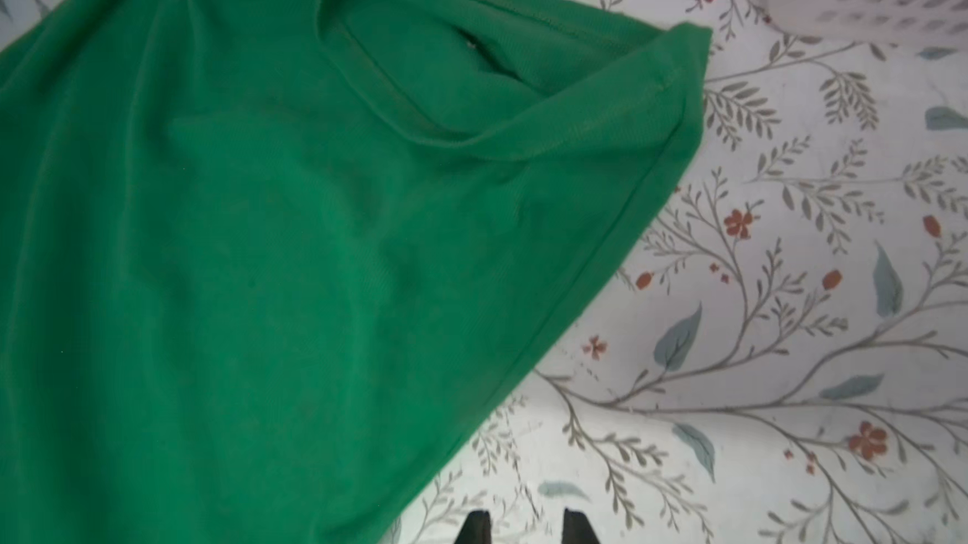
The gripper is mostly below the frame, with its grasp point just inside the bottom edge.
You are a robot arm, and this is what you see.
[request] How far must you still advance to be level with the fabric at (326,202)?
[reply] 0.133 m
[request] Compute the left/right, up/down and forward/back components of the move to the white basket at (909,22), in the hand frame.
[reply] right 0.170 m; up 0.124 m; forward 0.137 m
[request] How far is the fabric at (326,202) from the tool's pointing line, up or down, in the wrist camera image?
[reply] up 0.053 m
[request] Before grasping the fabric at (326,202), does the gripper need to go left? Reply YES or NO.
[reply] YES
